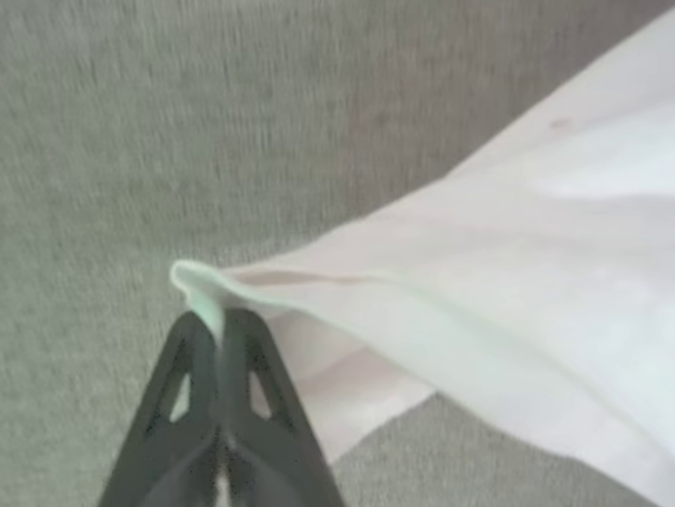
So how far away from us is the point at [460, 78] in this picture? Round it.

Maybe 0.16 metres.

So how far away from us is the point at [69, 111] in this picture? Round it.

Maybe 0.14 metres.

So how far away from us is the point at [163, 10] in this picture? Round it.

Maybe 0.14 metres.

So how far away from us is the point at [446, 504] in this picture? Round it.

Maybe 0.20 metres.

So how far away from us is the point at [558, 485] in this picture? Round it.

Maybe 0.20 metres.

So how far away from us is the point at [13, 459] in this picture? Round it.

Maybe 0.16 metres.

